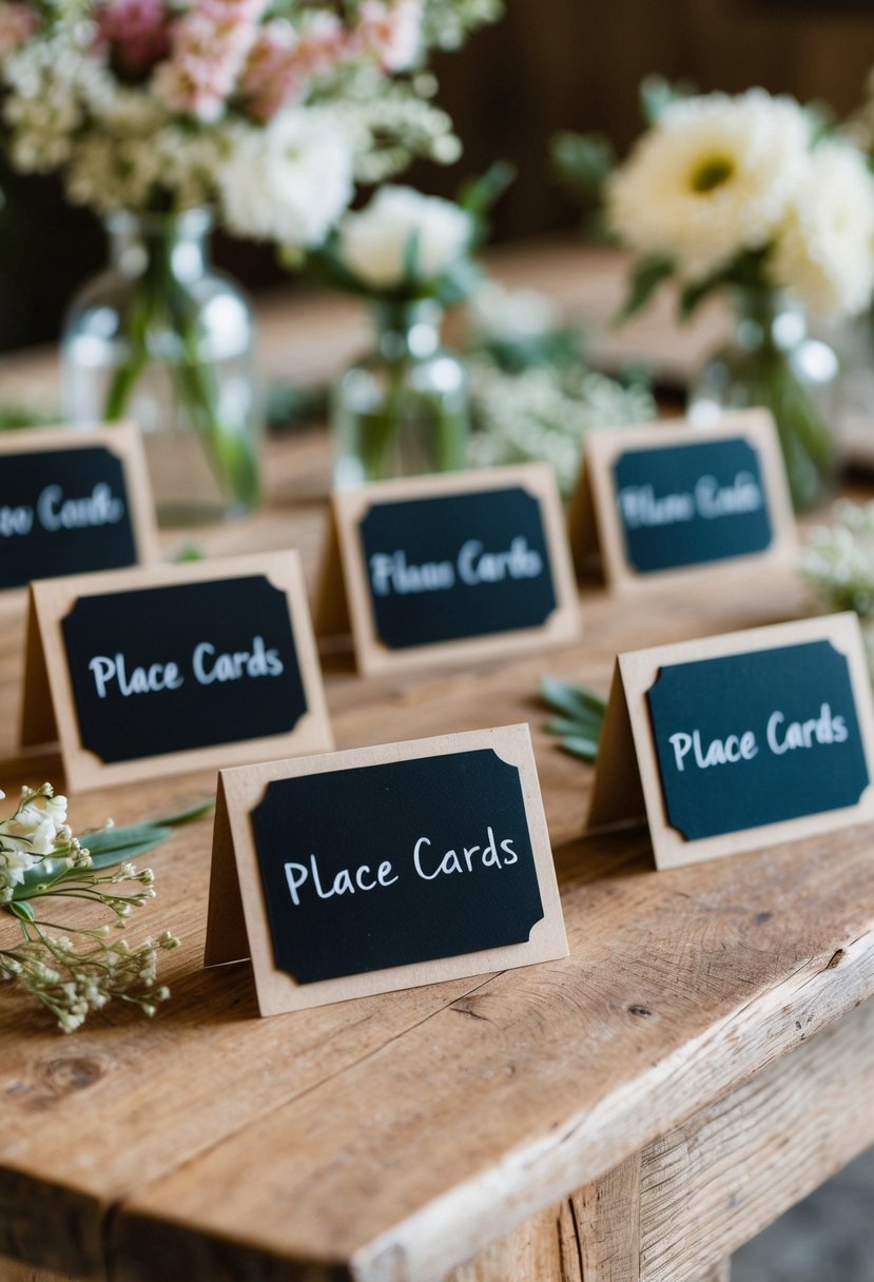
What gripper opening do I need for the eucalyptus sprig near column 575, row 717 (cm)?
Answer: 2.2 cm or so.
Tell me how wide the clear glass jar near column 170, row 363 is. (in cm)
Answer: About 7.8 cm, judging by the image.
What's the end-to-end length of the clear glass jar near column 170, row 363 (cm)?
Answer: Somewhere around 12.7 cm.
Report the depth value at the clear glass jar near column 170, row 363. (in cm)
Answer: I'd estimate 89.2 cm.
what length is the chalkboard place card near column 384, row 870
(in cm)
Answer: 9.8 cm, roughly.
